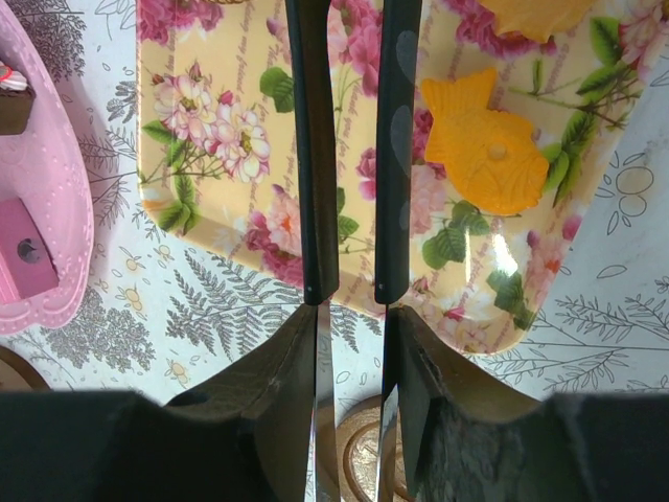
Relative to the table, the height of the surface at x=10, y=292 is 34 mm.
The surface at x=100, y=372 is 0 mm above the table.
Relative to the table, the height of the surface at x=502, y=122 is 16 mm.
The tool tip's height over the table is 77 mm.
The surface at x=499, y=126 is 17 mm above the table.
